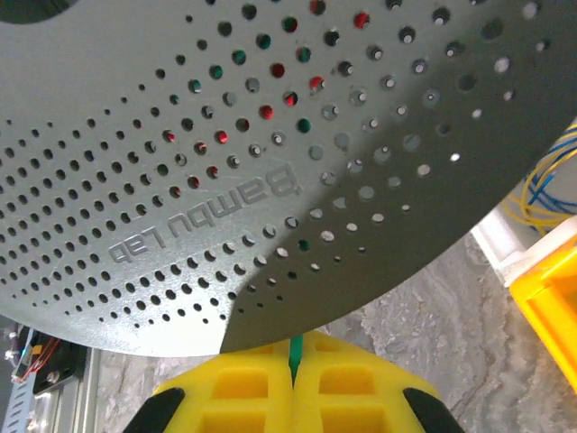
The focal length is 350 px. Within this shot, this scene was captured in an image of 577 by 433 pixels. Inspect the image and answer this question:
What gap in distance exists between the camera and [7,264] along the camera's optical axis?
91 mm

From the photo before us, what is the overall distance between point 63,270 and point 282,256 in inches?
2.28

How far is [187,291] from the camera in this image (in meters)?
0.077

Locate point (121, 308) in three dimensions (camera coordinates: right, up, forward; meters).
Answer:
(-0.041, -0.022, 0.085)

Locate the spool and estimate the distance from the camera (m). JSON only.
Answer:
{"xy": [271, 180], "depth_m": 0.063}

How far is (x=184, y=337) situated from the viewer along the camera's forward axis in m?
0.082

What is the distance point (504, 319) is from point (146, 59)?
0.305 m

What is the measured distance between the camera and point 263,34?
5.5cm

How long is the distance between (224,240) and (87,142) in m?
0.035

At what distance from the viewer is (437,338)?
0.284 metres

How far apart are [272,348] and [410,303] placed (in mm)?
257

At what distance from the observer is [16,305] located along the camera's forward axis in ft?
0.316

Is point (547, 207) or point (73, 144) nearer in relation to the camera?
point (73, 144)

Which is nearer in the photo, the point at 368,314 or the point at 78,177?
the point at 78,177

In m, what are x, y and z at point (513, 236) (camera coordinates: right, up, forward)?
(0.168, -0.015, 0.262)

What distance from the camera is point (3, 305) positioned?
98 mm

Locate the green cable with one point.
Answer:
(295, 348)

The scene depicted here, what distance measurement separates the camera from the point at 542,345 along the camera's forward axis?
0.253 meters

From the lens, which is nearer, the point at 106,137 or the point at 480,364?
the point at 106,137
